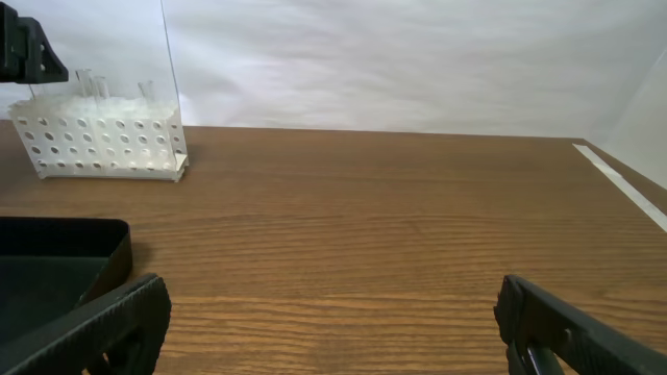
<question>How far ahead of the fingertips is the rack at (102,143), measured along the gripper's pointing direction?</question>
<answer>0.290 m</answer>
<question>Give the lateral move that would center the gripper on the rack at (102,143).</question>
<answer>left: 0.302 m</answer>
